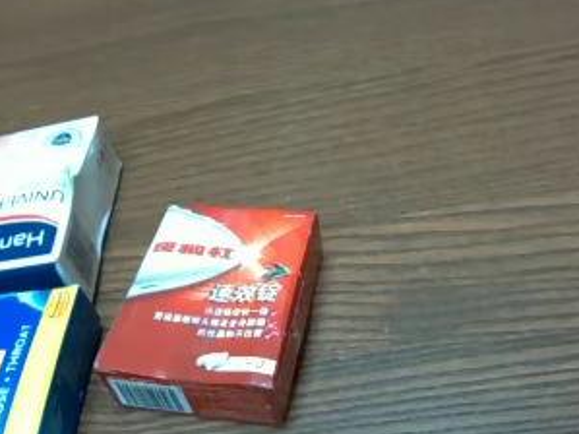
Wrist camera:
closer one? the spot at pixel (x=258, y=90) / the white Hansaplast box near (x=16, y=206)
white Hansaplast box near (x=16, y=206)
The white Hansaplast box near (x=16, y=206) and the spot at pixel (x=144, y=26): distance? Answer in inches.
9.4
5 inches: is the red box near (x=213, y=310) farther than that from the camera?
yep
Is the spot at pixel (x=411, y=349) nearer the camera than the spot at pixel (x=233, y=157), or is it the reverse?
spot at pixel (x=411, y=349)
